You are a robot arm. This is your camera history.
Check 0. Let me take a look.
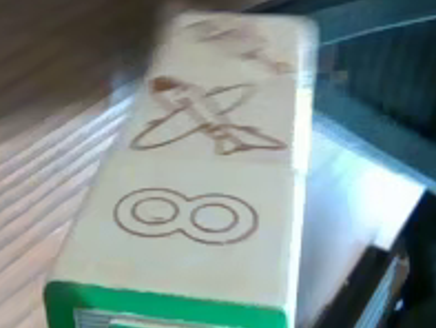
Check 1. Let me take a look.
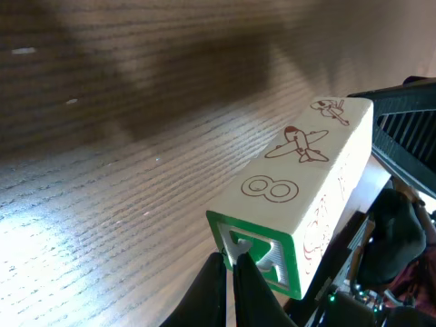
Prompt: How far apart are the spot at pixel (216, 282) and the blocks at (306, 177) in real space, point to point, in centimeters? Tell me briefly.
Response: Straight line: 4.8cm.

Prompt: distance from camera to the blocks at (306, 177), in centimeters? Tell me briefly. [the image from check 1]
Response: Roughly 10.0cm.

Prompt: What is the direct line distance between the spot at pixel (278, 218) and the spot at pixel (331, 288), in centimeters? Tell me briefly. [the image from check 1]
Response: Approximately 36.6cm.

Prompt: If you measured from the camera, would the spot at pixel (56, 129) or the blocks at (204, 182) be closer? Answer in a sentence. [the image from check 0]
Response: The blocks at (204, 182) are nearer.

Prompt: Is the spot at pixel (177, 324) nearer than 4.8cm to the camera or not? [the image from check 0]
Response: No

